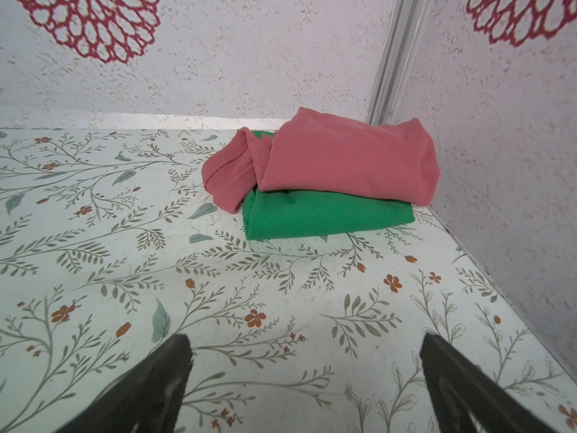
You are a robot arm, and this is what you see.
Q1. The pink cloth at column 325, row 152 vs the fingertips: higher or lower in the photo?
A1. higher

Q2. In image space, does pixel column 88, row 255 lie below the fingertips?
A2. no

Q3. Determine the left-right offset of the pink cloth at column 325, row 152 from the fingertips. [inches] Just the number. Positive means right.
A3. 0.8

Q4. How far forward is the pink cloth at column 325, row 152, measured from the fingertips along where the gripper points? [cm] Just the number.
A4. 17.4

